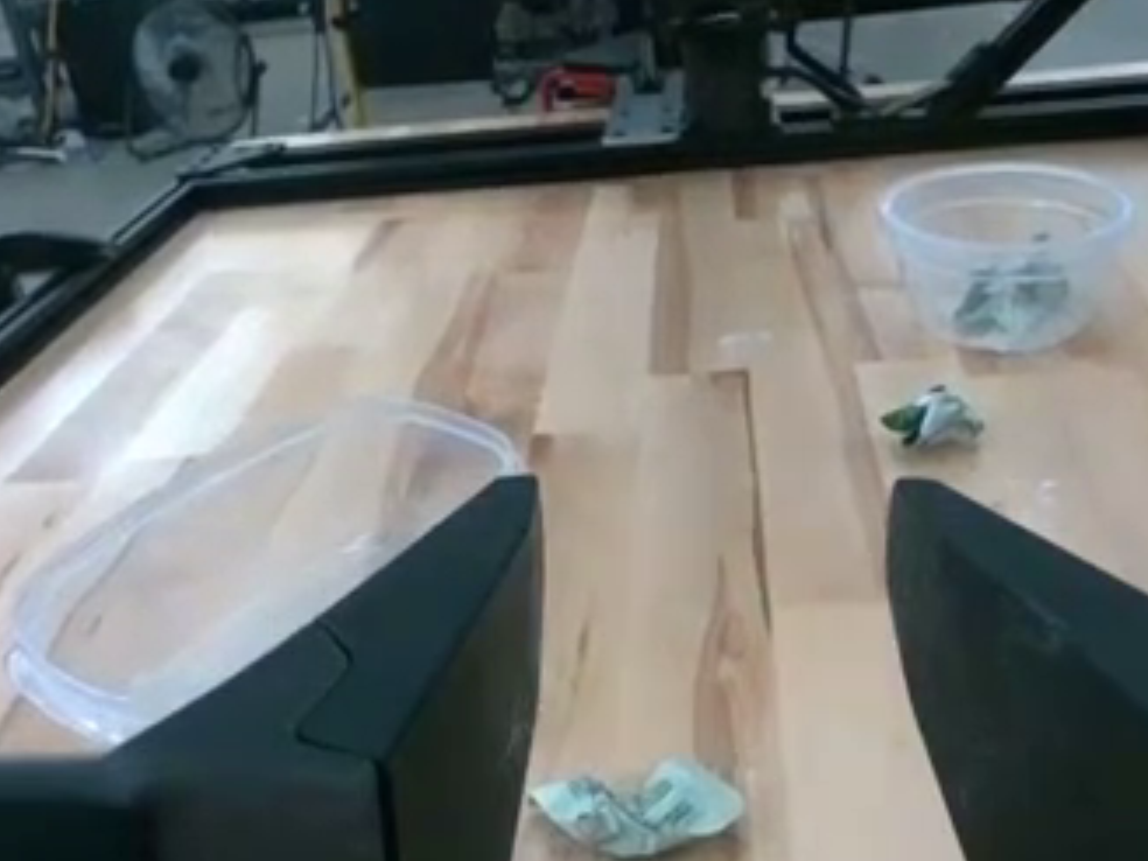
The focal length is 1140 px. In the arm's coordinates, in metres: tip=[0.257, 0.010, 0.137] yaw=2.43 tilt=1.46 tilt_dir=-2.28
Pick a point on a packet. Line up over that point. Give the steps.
Packet: pixel (638, 806)
Where the gripper would land: below the image
Error right in the image ≈ -0.020 m
Error up in the image ≈ 0.106 m
Image right, in the arm's axes = (cos(yaw), sin(yaw)) = (cos(2.43), sin(2.43)) = (-0.757, 0.653)
Image up, in the arm's axes = (-sin(yaw), cos(yaw)) = (-0.653, -0.757)
Move = error right * image right + error up * image up = -0.020 * (-0.757, 0.653) + 0.106 * (-0.653, -0.757) = (-0.054, -0.093) m
Target = tip + move = (0.257, 0.010) + (-0.054, -0.093) = (0.203, -0.083) m
Length of the move = sqrt((-0.054)^2 + (-0.093)^2) = 0.108 m
Lined up to begin with (within 0.02 m)? 0.108 >= 0.02, so no
